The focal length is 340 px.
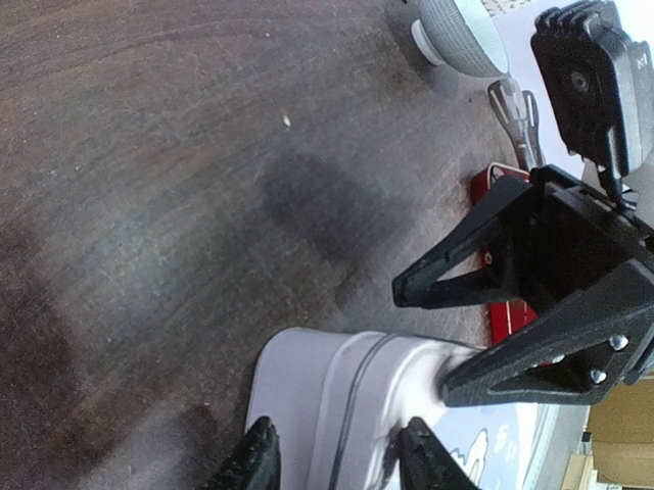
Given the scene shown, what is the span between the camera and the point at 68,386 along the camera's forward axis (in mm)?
84

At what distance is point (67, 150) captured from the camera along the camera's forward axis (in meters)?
0.092

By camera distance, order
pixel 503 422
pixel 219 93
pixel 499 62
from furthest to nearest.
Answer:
pixel 499 62
pixel 503 422
pixel 219 93

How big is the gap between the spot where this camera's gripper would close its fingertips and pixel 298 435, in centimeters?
1.5

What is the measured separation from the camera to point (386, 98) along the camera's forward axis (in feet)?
0.715

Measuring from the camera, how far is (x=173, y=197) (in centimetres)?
11.9

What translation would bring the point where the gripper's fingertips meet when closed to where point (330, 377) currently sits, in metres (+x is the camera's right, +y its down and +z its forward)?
(-0.003, -0.016, 0.008)

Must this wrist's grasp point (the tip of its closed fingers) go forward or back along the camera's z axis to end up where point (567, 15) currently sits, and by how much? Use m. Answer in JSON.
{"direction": "back", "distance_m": 0.024}

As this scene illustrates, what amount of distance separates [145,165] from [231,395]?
9.4 centimetres

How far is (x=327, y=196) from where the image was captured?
170mm

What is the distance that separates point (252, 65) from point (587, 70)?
0.469 feet

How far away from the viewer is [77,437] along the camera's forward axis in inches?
3.24

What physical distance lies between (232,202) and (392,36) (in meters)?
0.208

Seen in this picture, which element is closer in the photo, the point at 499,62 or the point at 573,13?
the point at 573,13

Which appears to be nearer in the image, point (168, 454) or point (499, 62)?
point (168, 454)

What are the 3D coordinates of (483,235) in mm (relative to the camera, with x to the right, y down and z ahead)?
(62, -8, 137)

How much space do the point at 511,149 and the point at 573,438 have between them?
632 mm

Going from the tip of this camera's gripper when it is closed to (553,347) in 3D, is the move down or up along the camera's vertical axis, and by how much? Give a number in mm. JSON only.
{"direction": "up", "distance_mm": 24}

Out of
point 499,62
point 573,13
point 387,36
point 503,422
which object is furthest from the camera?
point 499,62

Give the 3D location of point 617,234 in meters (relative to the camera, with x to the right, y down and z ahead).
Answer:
(0.106, -0.008, 0.100)

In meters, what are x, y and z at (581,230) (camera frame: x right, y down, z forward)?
(0.099, -0.010, 0.115)

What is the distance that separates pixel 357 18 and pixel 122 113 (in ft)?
0.608

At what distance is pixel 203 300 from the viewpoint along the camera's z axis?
12.3 centimetres

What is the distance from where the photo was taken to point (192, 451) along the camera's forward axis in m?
0.109

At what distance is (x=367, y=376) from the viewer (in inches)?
3.65

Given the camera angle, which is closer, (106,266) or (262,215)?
(106,266)

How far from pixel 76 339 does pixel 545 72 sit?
0.182 m
